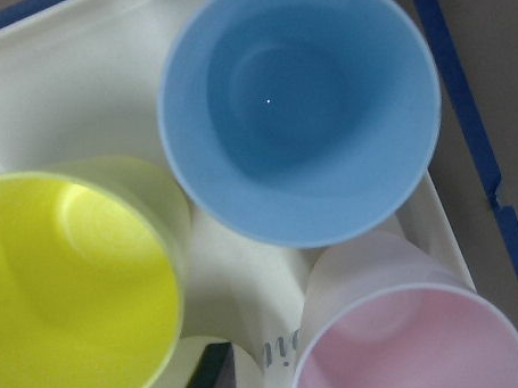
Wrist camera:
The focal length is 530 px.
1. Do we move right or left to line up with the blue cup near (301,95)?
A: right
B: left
B
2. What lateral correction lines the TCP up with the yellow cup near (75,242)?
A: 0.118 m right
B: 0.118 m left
B
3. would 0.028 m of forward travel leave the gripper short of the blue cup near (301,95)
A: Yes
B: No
A
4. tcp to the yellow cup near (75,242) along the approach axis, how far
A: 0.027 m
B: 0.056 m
B
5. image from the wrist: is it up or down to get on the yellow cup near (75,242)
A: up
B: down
A
